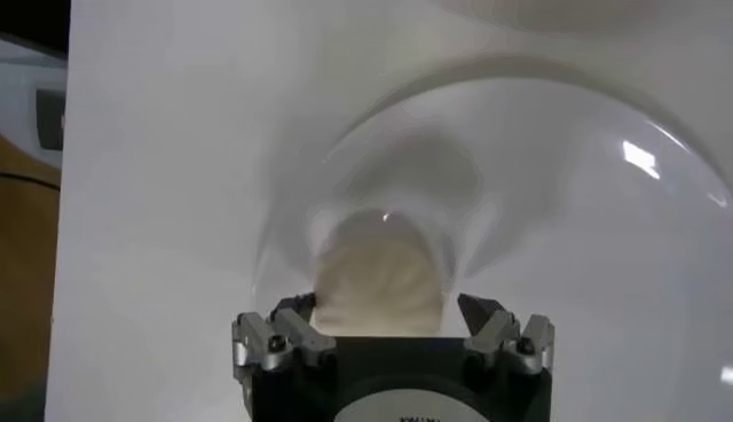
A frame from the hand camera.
I'd like the distance from the camera to the surface at (600, 100). Answer: 8.8 in.
Need depth of the surface at (78, 209) from the camera. Answer: 10.2 in.
Can you tell how far the surface at (309, 139) is from the camera? Answer: 9.9 in.
